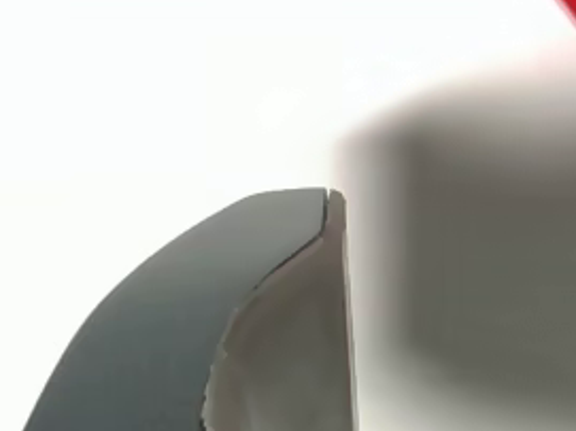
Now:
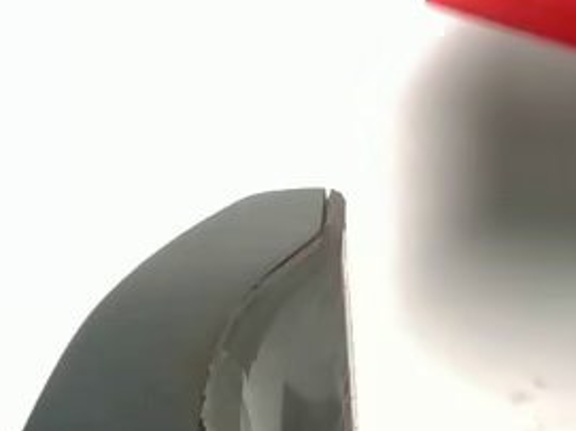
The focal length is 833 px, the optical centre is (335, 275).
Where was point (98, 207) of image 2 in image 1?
out of view
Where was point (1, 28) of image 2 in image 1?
out of view
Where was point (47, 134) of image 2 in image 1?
out of view
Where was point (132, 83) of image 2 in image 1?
out of view
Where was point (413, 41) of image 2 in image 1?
out of view
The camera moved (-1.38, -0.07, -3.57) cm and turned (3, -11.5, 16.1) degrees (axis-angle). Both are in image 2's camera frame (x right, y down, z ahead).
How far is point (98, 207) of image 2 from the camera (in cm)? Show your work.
In image 1: out of view, so can't triangulate
Depth: about 23.2 cm
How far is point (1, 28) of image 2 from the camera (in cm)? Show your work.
In image 1: out of view, so can't triangulate
Depth: about 20.8 cm
